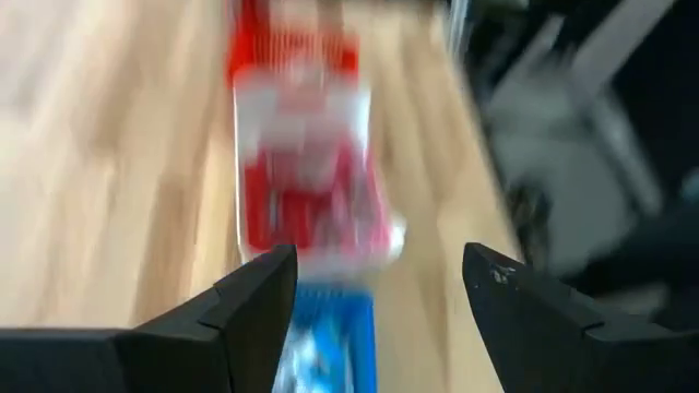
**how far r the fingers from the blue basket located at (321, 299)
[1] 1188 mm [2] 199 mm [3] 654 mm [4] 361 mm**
2

